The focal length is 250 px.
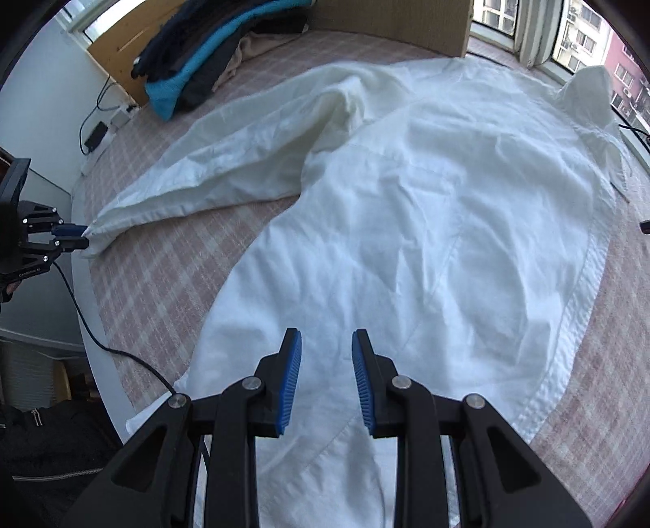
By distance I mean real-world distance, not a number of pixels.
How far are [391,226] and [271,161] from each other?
0.112 meters

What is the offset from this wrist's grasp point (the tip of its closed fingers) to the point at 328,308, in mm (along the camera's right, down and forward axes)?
(1, -14, 10)

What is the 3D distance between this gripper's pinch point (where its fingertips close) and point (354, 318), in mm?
18

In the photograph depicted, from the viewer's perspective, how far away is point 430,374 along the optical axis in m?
0.119

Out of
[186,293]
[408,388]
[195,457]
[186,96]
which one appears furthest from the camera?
[186,96]

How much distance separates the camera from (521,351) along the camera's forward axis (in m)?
0.111

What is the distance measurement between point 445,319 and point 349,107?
5.99 inches

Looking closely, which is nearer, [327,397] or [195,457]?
[195,457]

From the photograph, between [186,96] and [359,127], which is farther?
[186,96]

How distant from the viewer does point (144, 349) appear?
0.193 m

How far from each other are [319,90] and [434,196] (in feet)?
0.378

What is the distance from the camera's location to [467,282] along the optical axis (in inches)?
5.12

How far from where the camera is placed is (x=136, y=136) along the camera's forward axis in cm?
34.6

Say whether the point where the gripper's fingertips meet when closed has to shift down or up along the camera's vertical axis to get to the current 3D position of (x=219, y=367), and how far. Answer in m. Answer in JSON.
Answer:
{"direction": "down", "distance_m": 0.027}

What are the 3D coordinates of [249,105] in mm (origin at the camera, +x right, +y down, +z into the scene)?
(-69, -150, 187)

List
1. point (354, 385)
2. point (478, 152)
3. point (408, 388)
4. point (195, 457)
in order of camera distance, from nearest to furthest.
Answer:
point (195, 457) → point (408, 388) → point (354, 385) → point (478, 152)

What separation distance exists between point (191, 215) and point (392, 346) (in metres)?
0.217

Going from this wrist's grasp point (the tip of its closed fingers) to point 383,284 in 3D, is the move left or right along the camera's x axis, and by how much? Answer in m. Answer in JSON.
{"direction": "right", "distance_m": 0.031}

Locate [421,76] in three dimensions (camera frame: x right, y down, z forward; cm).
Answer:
(10.1, -20.2, 19.0)

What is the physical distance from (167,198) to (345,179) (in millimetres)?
192

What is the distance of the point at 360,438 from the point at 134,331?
24.0cm

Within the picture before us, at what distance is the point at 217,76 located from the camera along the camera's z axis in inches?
10.71

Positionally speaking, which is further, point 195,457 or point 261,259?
point 261,259

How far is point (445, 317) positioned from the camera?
0.417 ft

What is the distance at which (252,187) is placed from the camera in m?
0.200

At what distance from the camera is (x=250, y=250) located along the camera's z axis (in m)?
0.159

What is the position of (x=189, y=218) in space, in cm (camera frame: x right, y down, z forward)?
(-13.6, -5.1, 22.1)
